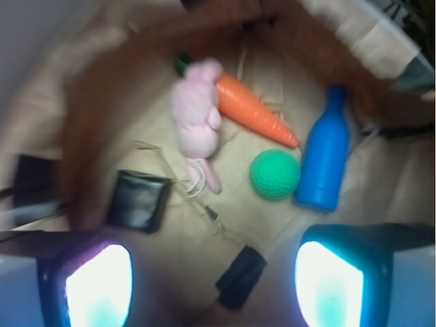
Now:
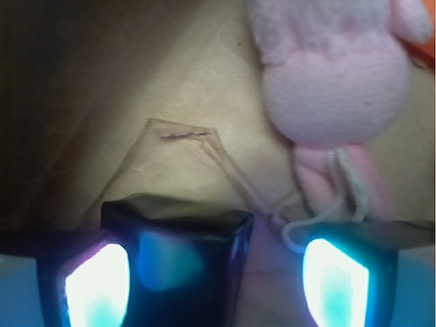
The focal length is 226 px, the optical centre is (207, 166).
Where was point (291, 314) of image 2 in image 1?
[182, 224]
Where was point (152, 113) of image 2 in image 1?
[134, 137]
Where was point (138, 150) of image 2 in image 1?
[127, 152]
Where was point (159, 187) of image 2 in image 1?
[134, 168]
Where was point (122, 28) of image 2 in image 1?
[126, 102]
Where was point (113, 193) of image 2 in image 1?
[114, 169]
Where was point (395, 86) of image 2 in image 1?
[209, 141]
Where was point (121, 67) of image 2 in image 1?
[124, 117]
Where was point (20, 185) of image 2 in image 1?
[77, 160]
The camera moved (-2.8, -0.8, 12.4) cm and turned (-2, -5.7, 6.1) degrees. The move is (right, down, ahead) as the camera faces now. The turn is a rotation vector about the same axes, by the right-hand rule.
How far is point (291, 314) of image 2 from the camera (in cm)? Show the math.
Same point in image 1: (182, 224)
Lens distortion: too large to triangulate
Depth ≈ 7.8 cm
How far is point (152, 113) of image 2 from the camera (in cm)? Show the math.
Same point in image 1: (134, 137)
Lens distortion: small
Corrected for the turn = (134, 137) rotated by (2, 5.7, -6.1) degrees = (155, 136)
Parallax in y = 136 - 113 = 23 px
Pixels from centre = 136 - 166 = -30 px
Depth = (focal length × move down - pixels from centre × move ahead) / parallax = (226 × (-0.8) - (-30) × 12.4) / 23 = (-180.8 - (-372)) / 23 = 191.2 / 23 = 8.3 cm
